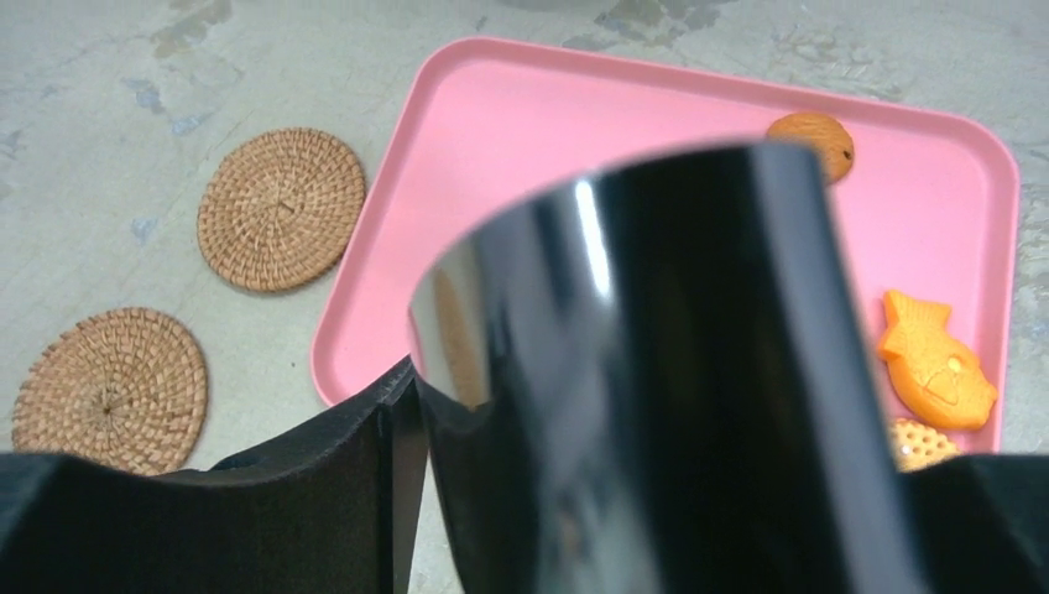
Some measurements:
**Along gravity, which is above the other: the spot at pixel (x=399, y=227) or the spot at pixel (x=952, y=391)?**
spot at pixel (x=952, y=391)

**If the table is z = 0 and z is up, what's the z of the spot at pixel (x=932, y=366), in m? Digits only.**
0.019

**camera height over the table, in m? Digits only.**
0.259

